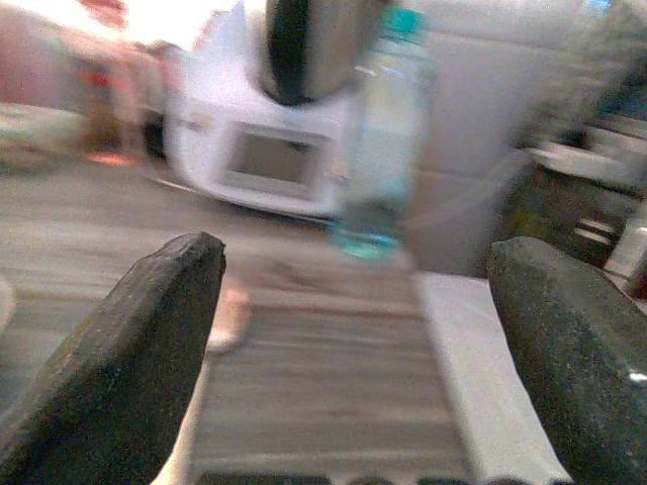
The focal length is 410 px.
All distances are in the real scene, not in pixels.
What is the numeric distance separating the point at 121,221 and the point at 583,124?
0.579 meters

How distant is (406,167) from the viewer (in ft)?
1.254

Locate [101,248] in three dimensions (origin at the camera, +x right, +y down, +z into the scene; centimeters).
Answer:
(-20.1, 1.0, 37.0)

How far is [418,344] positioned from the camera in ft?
0.998

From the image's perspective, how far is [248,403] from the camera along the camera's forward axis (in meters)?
0.233

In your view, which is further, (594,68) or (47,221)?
(594,68)

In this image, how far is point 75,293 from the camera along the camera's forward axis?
0.980ft

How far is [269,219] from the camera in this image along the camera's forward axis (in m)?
0.485

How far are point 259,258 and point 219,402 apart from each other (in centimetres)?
17.8

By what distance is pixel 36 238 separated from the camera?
1.214 feet

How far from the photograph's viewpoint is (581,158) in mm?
478

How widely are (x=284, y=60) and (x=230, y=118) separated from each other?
9.7 centimetres

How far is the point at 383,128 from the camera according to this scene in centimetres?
36.9

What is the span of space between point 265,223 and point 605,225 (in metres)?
0.378

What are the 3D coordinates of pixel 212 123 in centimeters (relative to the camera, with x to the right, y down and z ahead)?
(-13.5, -13.9, 50.2)

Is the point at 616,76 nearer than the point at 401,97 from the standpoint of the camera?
No

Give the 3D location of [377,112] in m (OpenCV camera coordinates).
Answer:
(0.049, -0.111, 0.365)

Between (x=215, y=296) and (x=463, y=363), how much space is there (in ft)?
0.815

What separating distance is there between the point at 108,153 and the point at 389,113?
1.483 ft

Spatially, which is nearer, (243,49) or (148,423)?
(148,423)

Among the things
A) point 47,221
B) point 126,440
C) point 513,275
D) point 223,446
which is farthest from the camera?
point 47,221

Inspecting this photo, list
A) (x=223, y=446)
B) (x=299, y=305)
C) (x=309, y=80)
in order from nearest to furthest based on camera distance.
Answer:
(x=223, y=446)
(x=299, y=305)
(x=309, y=80)

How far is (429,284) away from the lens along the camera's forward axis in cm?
40.1
